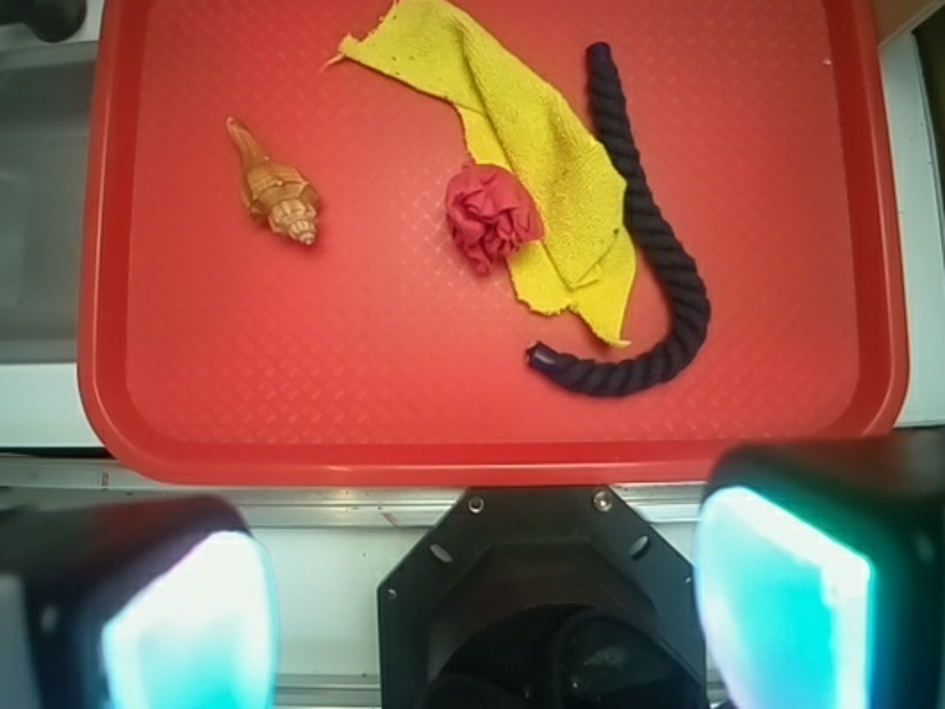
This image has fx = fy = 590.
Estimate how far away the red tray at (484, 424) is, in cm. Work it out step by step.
Actual size ~ 42.6 cm
Opposite edges: (88, 194), (892, 194)
Apparent size = 892 - 88 = 804 px
Distance from the camera = focal length * actual size / apparent size = 590 * 42.6 / 804 = 31.3 cm
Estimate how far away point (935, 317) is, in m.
0.32
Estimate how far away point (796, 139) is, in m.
0.32
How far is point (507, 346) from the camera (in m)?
0.31
